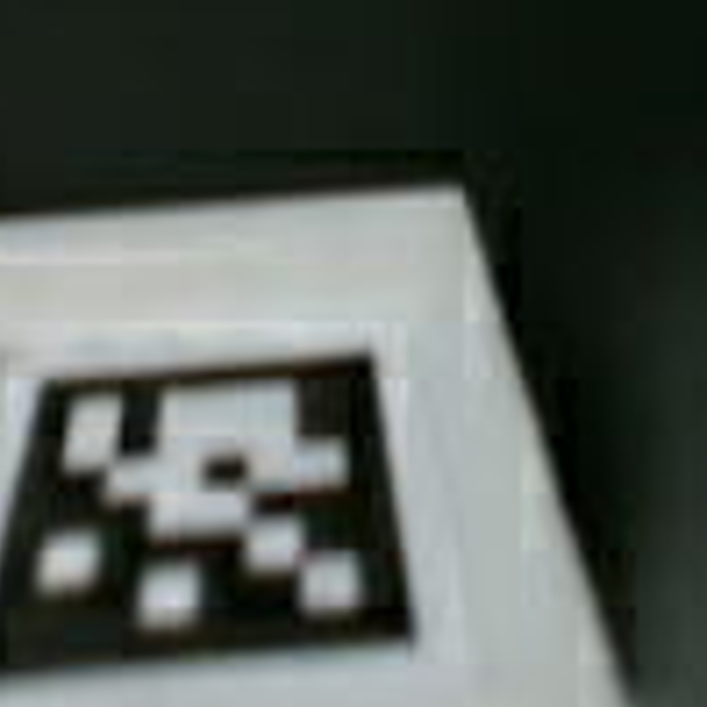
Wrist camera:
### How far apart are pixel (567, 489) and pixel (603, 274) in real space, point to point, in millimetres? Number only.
10

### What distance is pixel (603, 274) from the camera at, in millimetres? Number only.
85

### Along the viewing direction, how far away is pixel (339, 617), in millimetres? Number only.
49

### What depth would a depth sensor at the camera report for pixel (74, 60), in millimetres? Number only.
78

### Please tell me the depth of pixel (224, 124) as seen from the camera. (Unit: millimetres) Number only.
80

